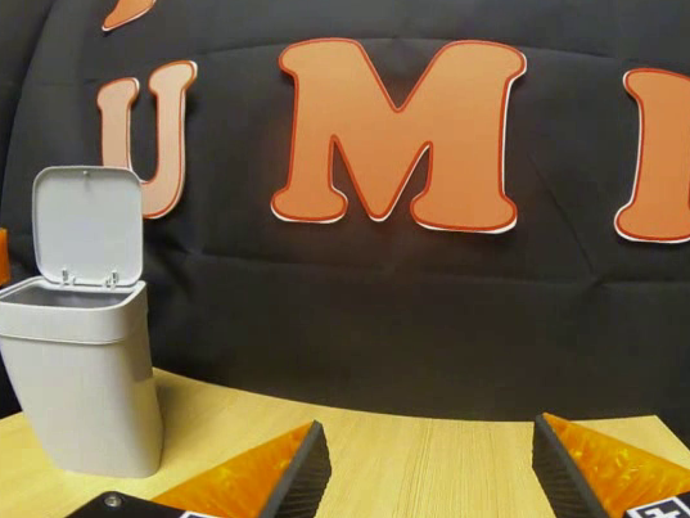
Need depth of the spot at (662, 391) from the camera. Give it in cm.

57.5 cm

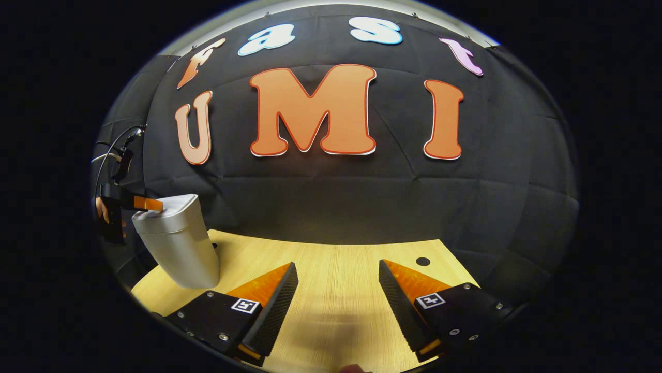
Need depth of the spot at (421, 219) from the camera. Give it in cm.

56.0 cm

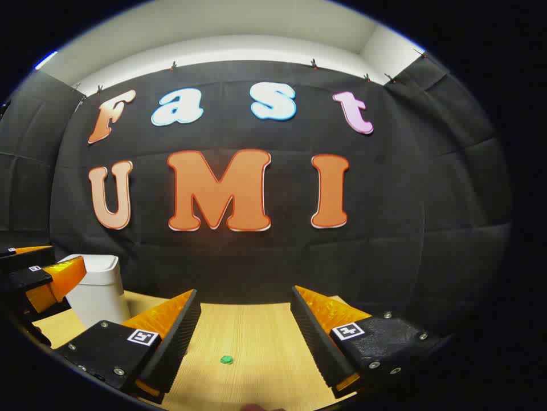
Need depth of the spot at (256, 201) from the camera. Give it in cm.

65.1 cm

